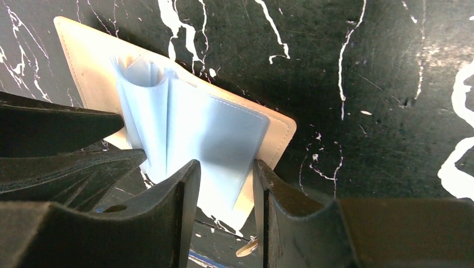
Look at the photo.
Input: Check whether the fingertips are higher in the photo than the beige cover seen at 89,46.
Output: no
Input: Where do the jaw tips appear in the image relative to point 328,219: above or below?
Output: above
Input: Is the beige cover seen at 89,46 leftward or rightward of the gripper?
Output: left
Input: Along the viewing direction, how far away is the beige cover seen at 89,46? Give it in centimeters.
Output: 15.9 cm
